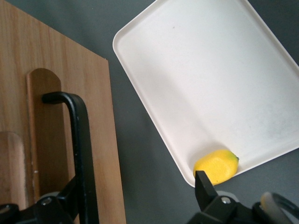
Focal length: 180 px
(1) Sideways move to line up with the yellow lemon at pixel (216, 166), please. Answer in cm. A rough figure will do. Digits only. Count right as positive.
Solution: +12
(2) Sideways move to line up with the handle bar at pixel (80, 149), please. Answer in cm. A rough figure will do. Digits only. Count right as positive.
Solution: -4
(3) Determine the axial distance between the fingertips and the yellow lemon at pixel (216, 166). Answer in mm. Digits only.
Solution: 146
